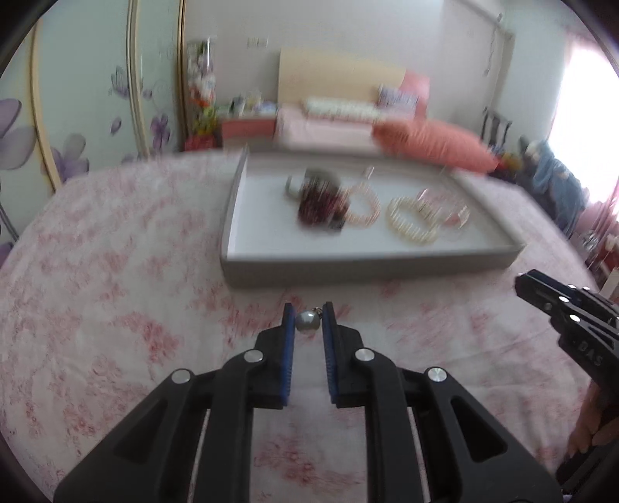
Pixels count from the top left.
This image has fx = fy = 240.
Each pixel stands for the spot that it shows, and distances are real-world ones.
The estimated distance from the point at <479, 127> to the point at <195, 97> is 3.2 metres.
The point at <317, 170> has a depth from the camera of 0.3 metres.
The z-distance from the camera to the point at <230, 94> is 1.7 metres.
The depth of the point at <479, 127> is 2.1 metres.
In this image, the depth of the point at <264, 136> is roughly 1.7 metres.
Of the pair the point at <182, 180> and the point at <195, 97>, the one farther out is the point at <195, 97>.
